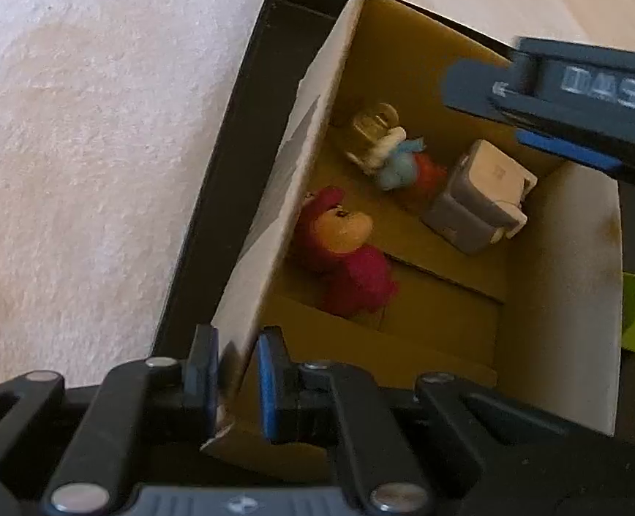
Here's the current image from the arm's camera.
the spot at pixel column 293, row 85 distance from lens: 31 cm
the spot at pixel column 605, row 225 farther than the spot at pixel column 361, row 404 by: 14 cm
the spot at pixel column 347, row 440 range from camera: 8 cm
